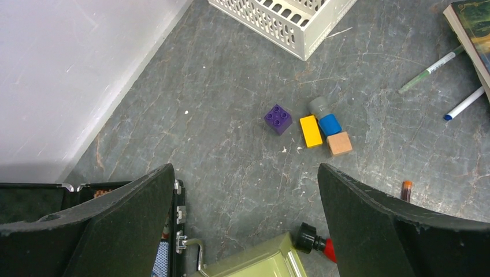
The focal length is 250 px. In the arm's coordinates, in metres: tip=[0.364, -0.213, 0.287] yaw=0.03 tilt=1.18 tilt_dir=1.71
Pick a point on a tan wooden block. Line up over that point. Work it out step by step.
Tan wooden block: pixel (337, 141)
Where the gripper would land: (290, 195)
Gap right in the image ~ 0.078 m
Gap up in the image ~ 0.078 m
Image right, in the arm's axes = (cos(yaw), sin(yaw)) = (cos(0.03), sin(0.03)) = (1.000, 0.030)
Image up, in the arm's axes = (-sin(yaw), cos(yaw)) = (-0.030, 1.000)
Move = gap right * image right + gap up * image up = 0.078 * (1.000, 0.030) + 0.078 * (-0.030, 1.000) = (0.076, 0.080) m
Target = tip + move = (0.364, -0.213) + (0.076, 0.080) = (0.440, -0.133) m
Distance to move = sqrt(0.076**2 + 0.080**2) = 0.110 m
Lined up to begin with (within 0.02 m)? 0.110 >= 0.02, so no
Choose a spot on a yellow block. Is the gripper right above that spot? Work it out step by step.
Yellow block: pixel (308, 121)
Where the gripper would land: (290, 195)
Gap right in the image ~ 0.038 m
Gap up in the image ~ 0.118 m
Image right, in the arm's axes = (cos(yaw), sin(yaw)) = (cos(0.03), sin(0.03)) = (1.000, 0.030)
Image up, in the arm's axes = (-sin(yaw), cos(yaw)) = (-0.030, 1.000)
Move = gap right * image right + gap up * image up = 0.038 * (1.000, 0.030) + 0.118 * (-0.030, 1.000) = (0.034, 0.119) m
Target = tip + move = (0.364, -0.213) + (0.034, 0.119) = (0.398, -0.094) m
Distance to move = sqrt(0.034**2 + 0.119**2) = 0.124 m
Lined up (within 0.02 m)? 0.124 >= 0.02, so no
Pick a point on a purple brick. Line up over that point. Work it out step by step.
Purple brick: pixel (278, 118)
Where the gripper would land: (290, 195)
Gap right in the image ~ -0.009 m
Gap up in the image ~ 0.118 m
Image right, in the arm's axes = (cos(yaw), sin(yaw)) = (cos(0.03), sin(0.03)) = (1.000, 0.030)
Image up, in the arm's axes = (-sin(yaw), cos(yaw)) = (-0.030, 1.000)
Move = gap right * image right + gap up * image up = -0.009 * (1.000, 0.030) + 0.118 * (-0.030, 1.000) = (-0.013, 0.118) m
Target = tip + move = (0.364, -0.213) + (-0.013, 0.118) = (0.351, -0.095) m
Distance to move = sqrt((-0.013)**2 + 0.118**2) = 0.119 m
Lined up to begin with (within 0.02 m)? 0.119 >= 0.02, so no
